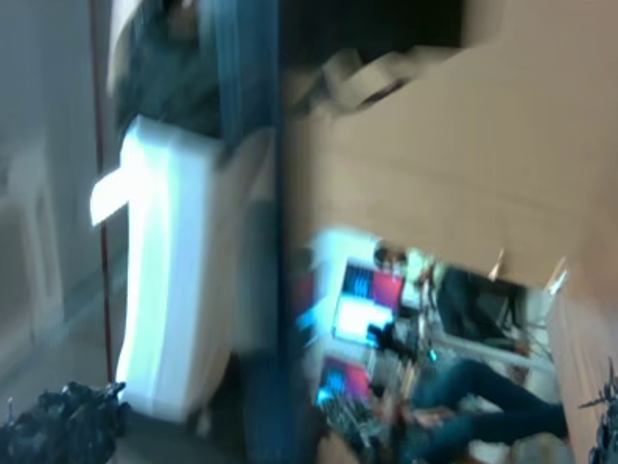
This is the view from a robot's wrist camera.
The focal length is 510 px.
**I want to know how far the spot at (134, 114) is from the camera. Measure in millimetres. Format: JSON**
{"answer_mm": 260}

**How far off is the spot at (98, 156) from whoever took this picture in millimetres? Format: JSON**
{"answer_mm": 3901}

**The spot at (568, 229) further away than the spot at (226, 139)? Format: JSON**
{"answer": true}

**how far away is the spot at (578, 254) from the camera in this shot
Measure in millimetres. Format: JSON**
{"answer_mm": 787}

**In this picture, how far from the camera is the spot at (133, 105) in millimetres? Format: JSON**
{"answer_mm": 258}

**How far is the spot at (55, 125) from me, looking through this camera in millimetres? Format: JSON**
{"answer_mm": 3459}

